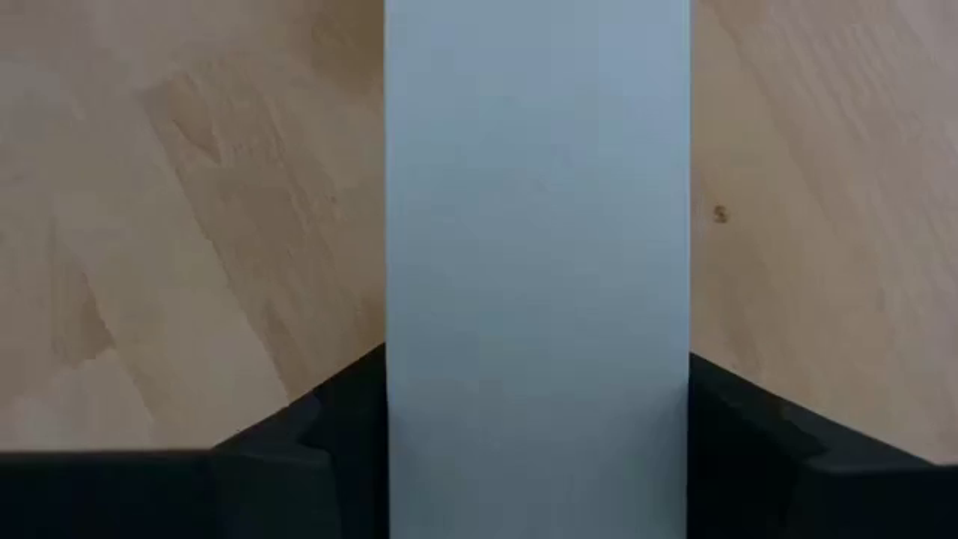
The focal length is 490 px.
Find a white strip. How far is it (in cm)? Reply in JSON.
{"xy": [536, 84], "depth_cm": 8.4}
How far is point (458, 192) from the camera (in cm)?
8.3
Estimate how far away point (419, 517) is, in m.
0.081
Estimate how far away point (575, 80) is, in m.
0.083
